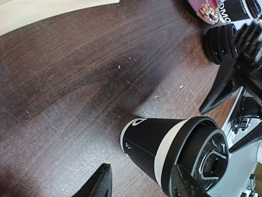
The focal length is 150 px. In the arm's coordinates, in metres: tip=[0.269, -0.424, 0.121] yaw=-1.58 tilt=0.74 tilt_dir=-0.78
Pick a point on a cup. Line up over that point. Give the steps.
Cup: pixel (166, 149)
Going straight down, the gripper lands at: (96, 139)
Error right in the image ≈ 0.028 m
Error up in the image ≈ 0.009 m, ignoring height (the point only appears below the landing spot because of the viewpoint)
Image right, in the arm's axes = (cos(yaw), sin(yaw)) = (cos(-1.58), sin(-1.58)) = (-0.009, -1.000)
Image up, in the arm's axes = (-sin(yaw), cos(yaw)) = (1.000, -0.009)
Move = error right · image right + error up · image up = 0.028 · (-0.009, -1.000) + 0.009 · (1.000, -0.009) = (0.009, -0.028) m
Target = tip + move = (0.269, -0.424) + (0.009, -0.028) = (0.278, -0.452) m
Distance to move = √(0.009² + (-0.028)²) = 0.029 m
Already lined up (within 0.02 m)? 0.029 ≥ 0.02, so no
